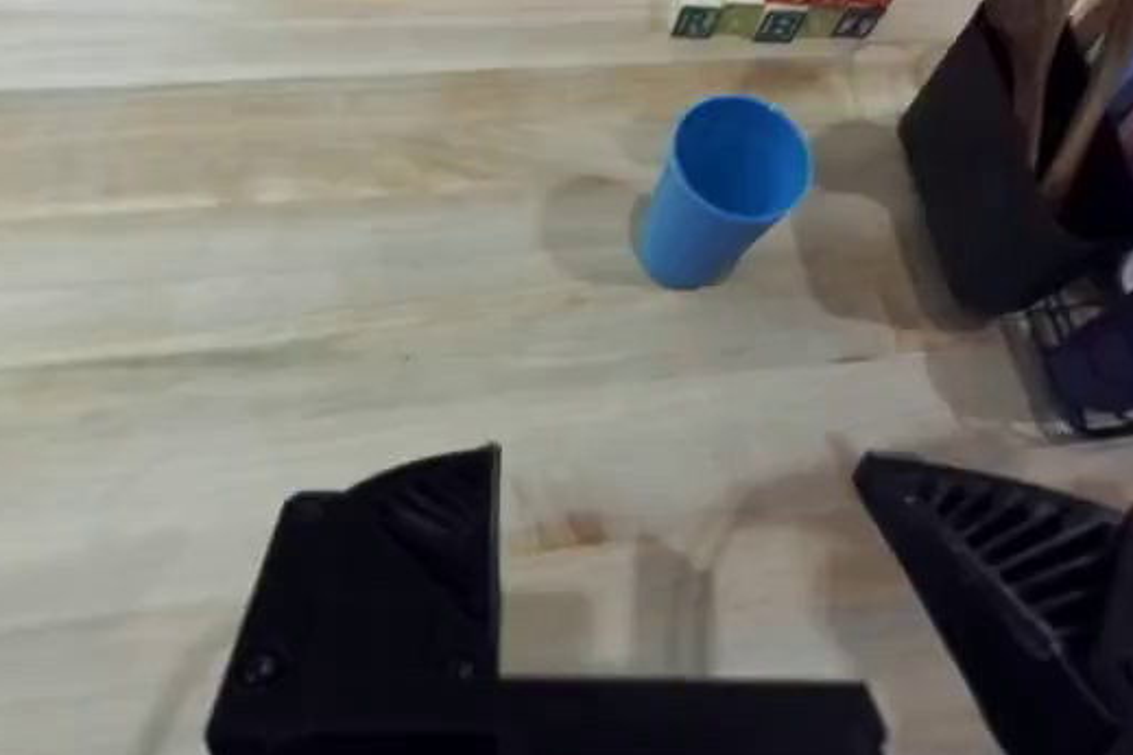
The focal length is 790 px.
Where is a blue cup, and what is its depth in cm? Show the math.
Location: (736, 180)
Endpoints: (641, 260), (783, 114)
Size in pixels = sqrt((783 - 641)^2 + (260 - 114)^2) = 204 px
Physical size: about 11.1 cm
Distance = focal length * physical size / size in pixels = 790 * 11.1 / 204 = 43.0 cm
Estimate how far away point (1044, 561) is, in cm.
14.7
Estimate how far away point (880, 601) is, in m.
0.455
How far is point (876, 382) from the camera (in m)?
0.498
